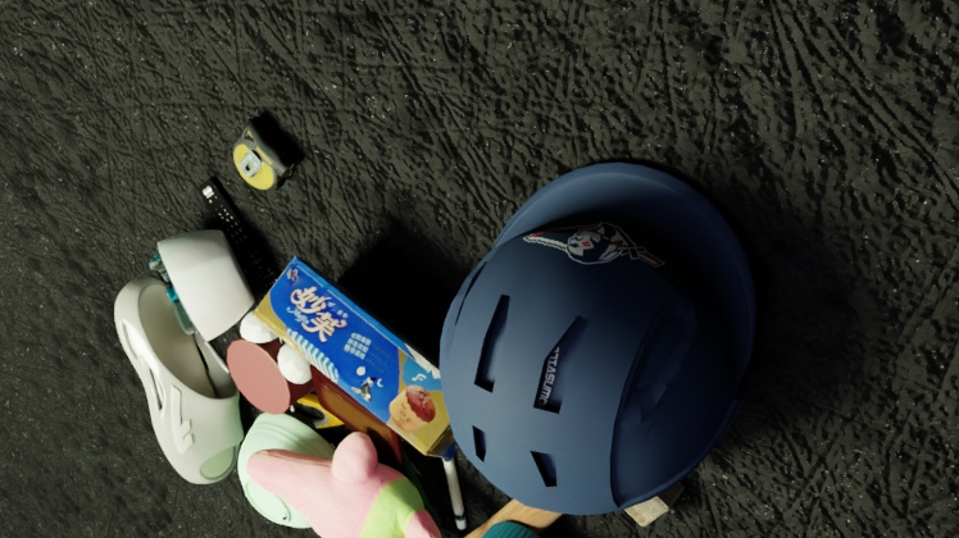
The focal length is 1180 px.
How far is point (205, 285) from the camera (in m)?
1.18
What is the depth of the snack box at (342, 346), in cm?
108.3
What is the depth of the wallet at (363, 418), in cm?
119.6
